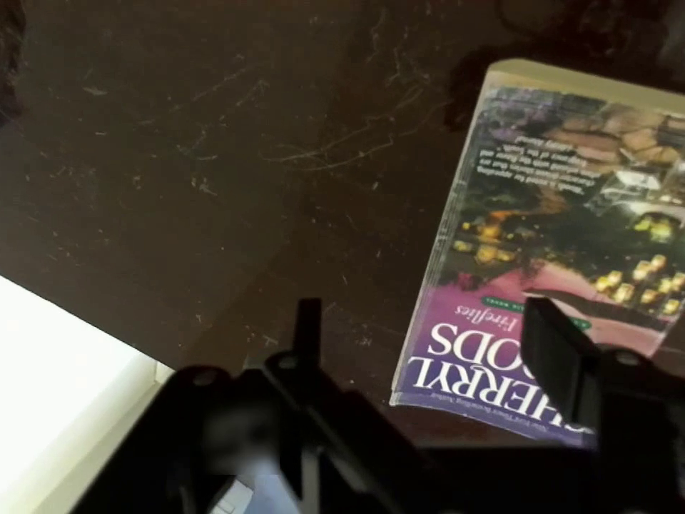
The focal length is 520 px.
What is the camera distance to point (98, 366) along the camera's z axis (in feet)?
4.842

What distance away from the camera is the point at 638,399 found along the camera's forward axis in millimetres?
100

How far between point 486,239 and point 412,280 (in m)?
0.069

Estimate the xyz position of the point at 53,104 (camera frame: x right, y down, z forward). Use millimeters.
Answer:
(-180, -95, 323)

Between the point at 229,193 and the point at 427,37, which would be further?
the point at 229,193

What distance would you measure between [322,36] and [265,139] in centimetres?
6.4

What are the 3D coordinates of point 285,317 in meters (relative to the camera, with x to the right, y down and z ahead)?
(-0.037, 0.039, 0.339)

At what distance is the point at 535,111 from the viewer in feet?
0.650

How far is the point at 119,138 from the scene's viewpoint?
1.037 ft

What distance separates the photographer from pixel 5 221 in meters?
0.397

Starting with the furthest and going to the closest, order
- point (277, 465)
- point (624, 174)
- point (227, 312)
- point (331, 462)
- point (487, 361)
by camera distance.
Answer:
point (227, 312) → point (487, 361) → point (624, 174) → point (277, 465) → point (331, 462)

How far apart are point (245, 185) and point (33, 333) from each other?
3.788ft

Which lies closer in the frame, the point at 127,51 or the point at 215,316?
the point at 127,51

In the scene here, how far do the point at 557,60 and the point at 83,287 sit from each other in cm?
35.9

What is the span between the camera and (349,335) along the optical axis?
32.6 centimetres

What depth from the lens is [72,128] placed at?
326 millimetres

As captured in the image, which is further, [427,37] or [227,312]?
[227,312]

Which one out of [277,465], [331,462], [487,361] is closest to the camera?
[331,462]

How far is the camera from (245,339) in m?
0.364

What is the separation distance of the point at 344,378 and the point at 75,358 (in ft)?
4.151

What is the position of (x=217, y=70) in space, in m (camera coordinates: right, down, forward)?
(-0.064, -0.096, 0.269)

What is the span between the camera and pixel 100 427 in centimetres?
160.5

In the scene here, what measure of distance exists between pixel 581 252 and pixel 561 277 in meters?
0.014
